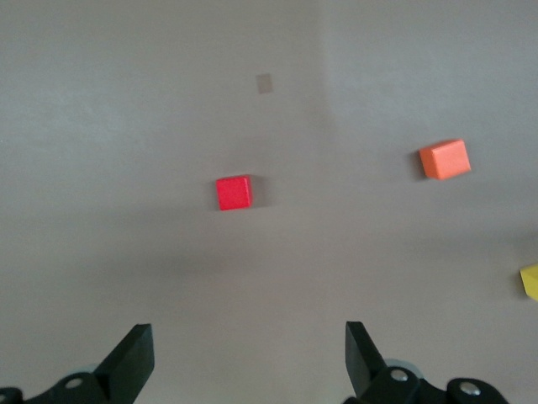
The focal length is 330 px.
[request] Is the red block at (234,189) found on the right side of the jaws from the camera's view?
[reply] nope
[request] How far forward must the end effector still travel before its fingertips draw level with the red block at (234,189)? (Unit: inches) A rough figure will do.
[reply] 14 in
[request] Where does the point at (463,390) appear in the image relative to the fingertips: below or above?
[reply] below
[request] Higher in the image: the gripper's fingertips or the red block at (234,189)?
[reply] the red block at (234,189)
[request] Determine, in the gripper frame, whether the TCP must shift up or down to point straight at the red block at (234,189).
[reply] up
